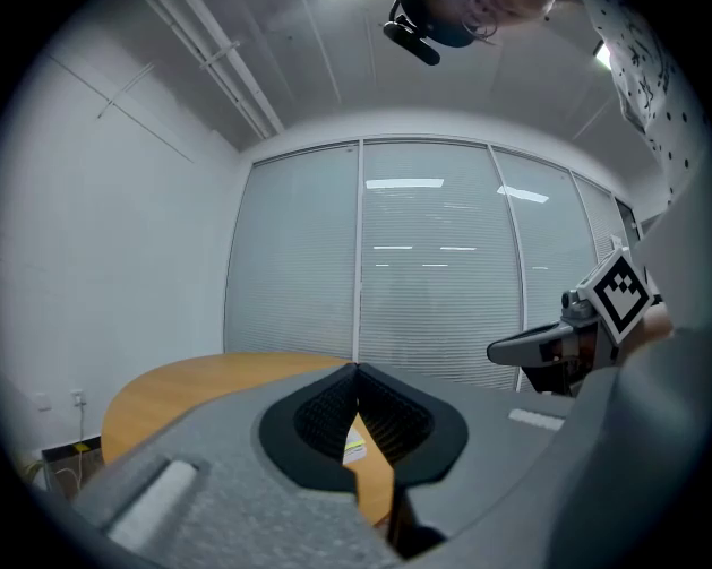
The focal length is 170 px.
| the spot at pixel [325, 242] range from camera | 44.9 inches |
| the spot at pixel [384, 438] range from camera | 3.1 inches |
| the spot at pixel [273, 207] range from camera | 49.6 inches |
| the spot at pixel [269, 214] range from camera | 49.4 inches |
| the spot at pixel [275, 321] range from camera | 44.1 inches |
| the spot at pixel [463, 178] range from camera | 41.0 inches |
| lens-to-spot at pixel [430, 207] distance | 41.5 inches |
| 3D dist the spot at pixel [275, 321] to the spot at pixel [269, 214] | 34.0 inches |
